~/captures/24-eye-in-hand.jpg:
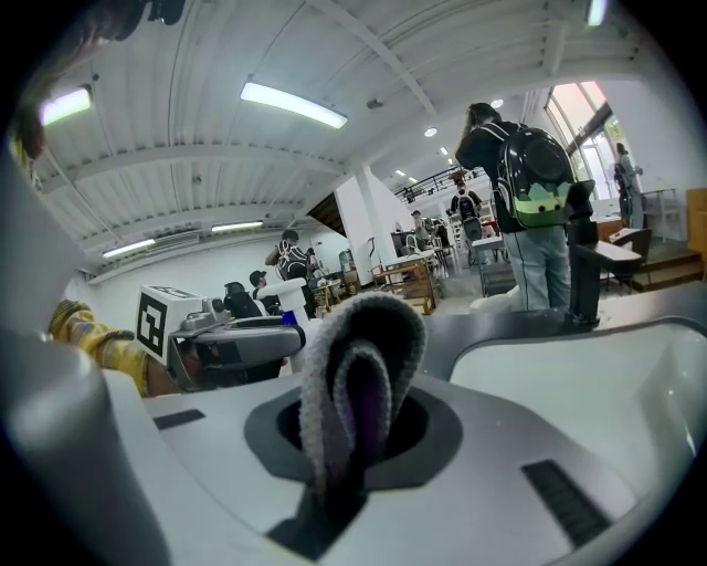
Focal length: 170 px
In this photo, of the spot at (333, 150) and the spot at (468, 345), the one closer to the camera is the spot at (468, 345).
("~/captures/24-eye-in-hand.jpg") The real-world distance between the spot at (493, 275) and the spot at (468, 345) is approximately 2.35 m.
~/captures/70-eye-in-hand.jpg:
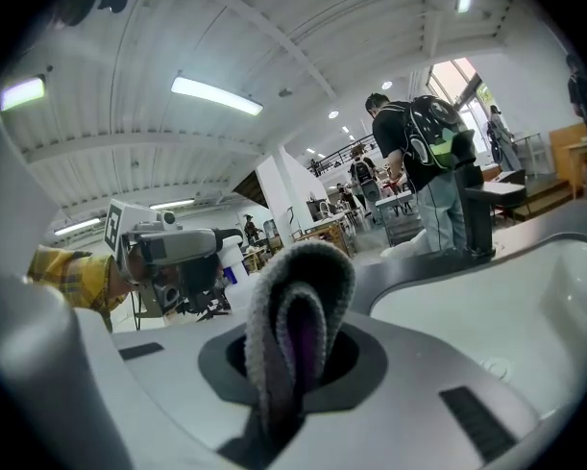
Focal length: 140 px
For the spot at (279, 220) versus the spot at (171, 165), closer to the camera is the spot at (171, 165).
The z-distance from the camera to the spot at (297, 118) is 2.36 m.
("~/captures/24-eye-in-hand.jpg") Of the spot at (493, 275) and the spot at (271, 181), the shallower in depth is the spot at (493, 275).
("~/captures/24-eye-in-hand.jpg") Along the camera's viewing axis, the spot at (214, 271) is 3.64 m out.
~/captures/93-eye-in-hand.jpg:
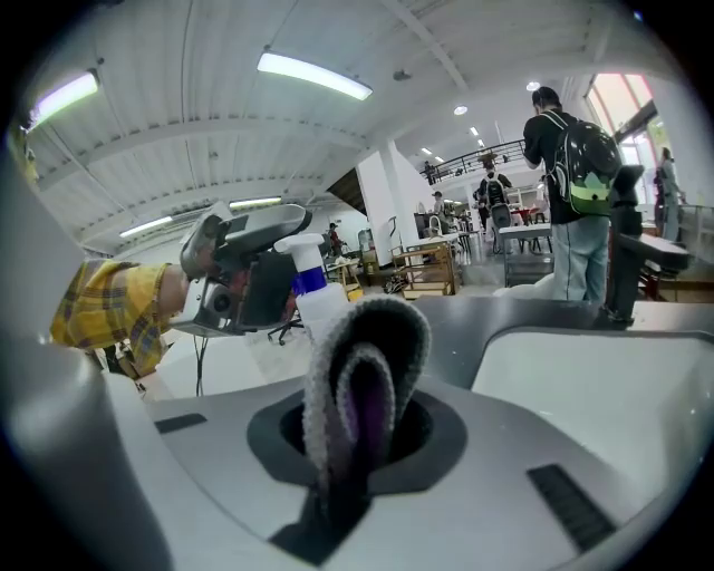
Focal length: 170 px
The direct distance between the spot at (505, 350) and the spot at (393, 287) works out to 2.60 m.
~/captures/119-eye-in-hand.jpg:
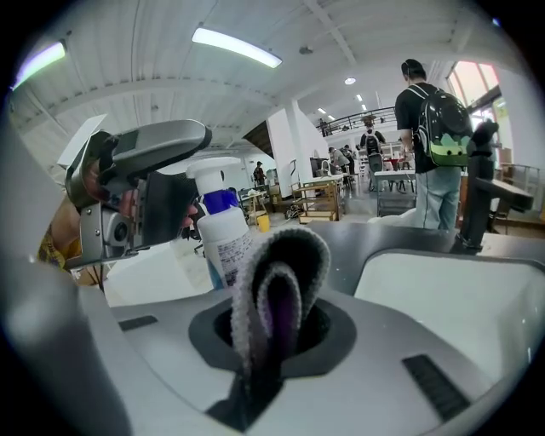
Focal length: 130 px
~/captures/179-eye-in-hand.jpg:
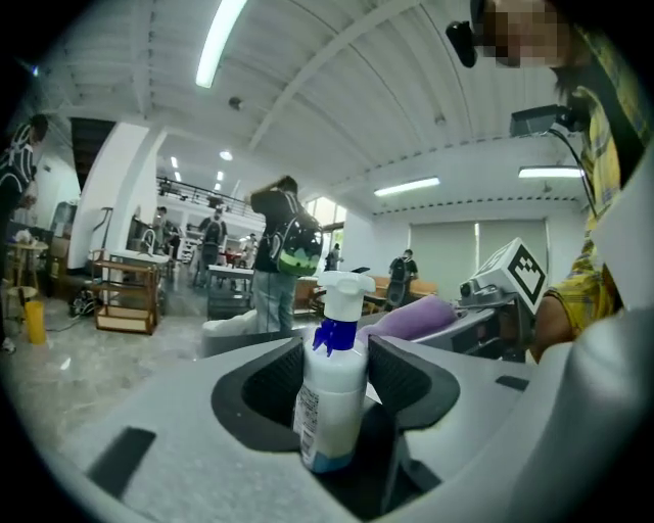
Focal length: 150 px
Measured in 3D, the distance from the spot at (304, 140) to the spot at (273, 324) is 2.59 m.
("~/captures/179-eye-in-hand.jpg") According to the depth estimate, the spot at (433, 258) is 3.60 m from the camera.
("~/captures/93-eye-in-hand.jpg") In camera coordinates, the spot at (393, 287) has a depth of 2.73 m.
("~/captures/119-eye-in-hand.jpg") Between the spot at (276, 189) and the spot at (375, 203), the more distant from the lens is the spot at (276, 189).
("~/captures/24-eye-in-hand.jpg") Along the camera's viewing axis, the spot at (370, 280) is 3.72 m out.
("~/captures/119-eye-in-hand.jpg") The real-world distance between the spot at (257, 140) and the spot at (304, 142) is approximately 2.38 m.
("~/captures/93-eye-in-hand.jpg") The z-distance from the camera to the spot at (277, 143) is 2.03 m.
